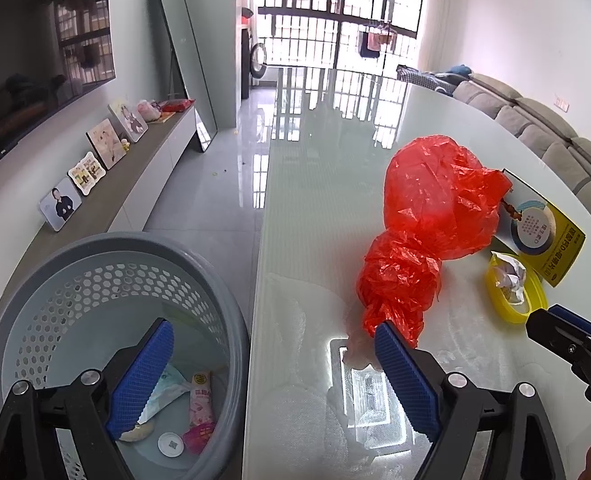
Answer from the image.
real distance the crumpled red plastic bag at 432,224 to the grey perforated bin at 94,328: 364 mm
farther item, the grey perforated bin at 94,328 vs the surface at 400,304: The grey perforated bin at 94,328
the bench at 320,170 z distance from camera: 309 mm
the crumpled red plastic bag at 432,224 observed depth: 155 mm
depth of the surface at 396,196: 163 mm
point-to-point distance the surface at 442,188–the bench at 320,170: 176 mm
spatial distance the surface at 400,304 to the surface at 382,238: 43 mm
